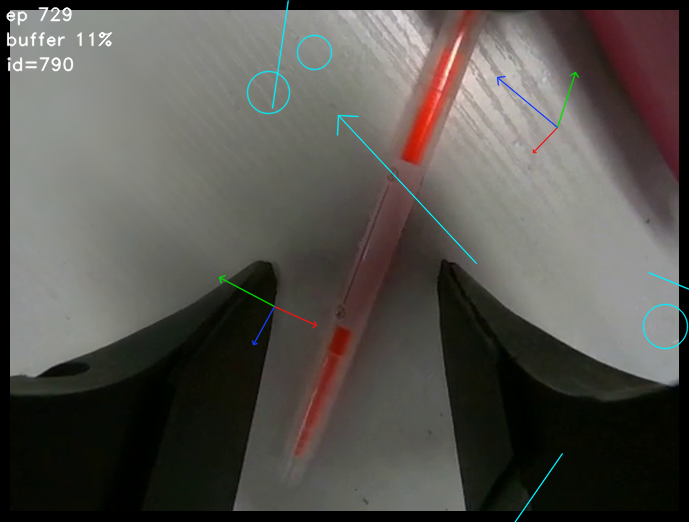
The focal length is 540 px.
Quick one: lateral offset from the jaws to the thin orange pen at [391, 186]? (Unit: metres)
0.010 m right.
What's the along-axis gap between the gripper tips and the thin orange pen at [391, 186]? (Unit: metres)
0.013 m.
